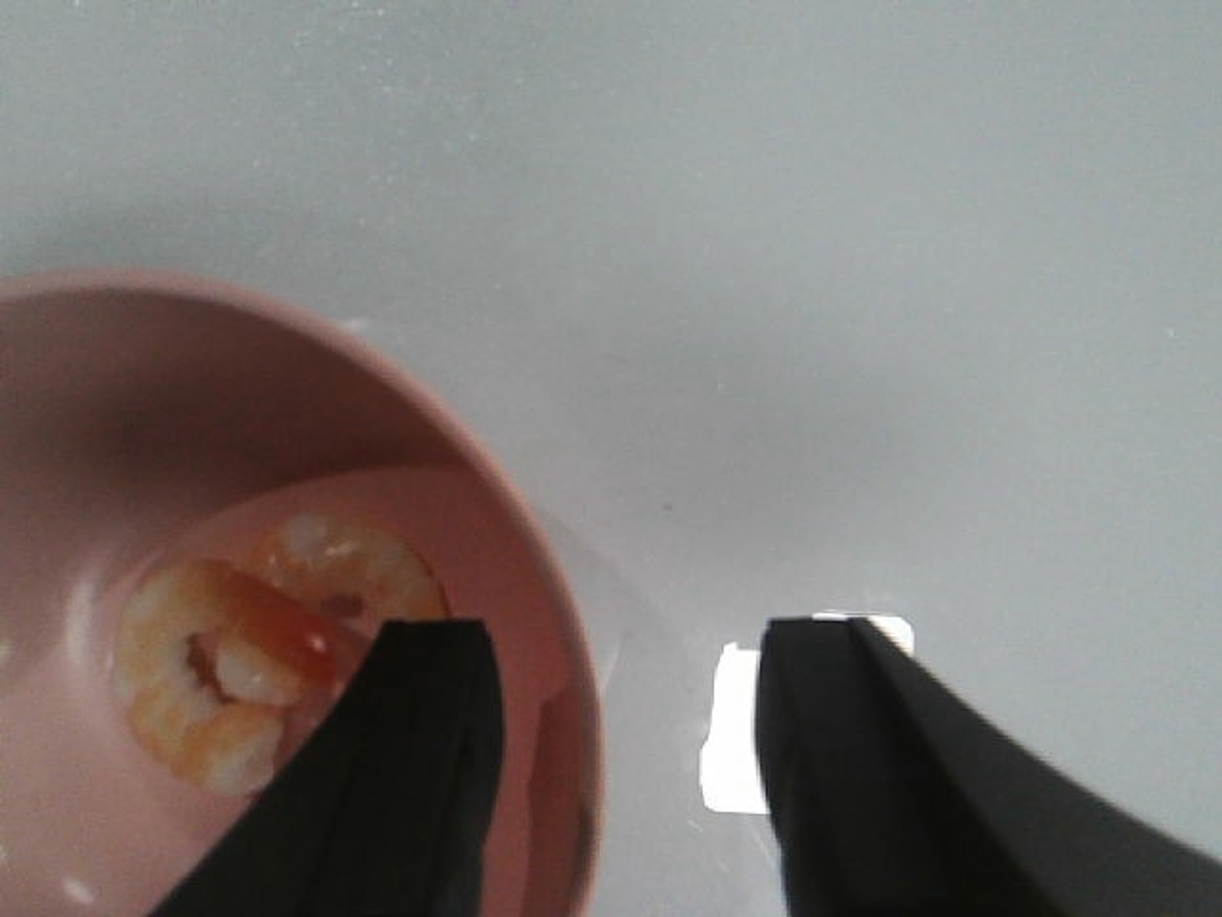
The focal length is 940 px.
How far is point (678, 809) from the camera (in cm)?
19.5
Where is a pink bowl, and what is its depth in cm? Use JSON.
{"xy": [180, 411], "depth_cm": 16.4}
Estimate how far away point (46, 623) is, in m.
0.18
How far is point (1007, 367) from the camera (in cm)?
18.9
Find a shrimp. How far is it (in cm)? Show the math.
Position in the image: (205, 717)
Edge pixels: (155, 757), (265, 585)
Apparent size = √((265 - 155)² + (757 - 585)²) = 204 px
Physical size ≈ 4.0 cm
Distance from the camera = focal length · physical size / apparent size = 940 · 4.0 / 204 = 18.4 cm
